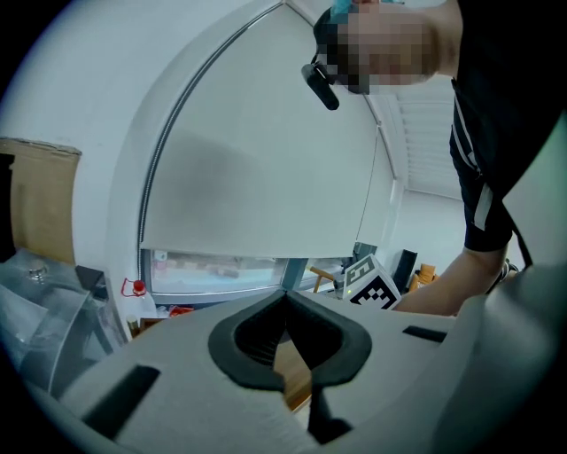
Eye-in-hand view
- 3D distance between point (189,205) and point (389,143): 2.888 m
- depth reading for point (398,215): 2.782 m
- closest between point (330,133) and point (225,112): point (225,112)
- point (189,205) distance from viewpoint: 0.400 m
- point (227,291) depth estimate: 0.750 m
- distance from camera to point (389,143): 1.753 m
- measured depth of point (346,265): 1.516 m
- spatial distance point (330,133) to point (346,265): 1.412 m
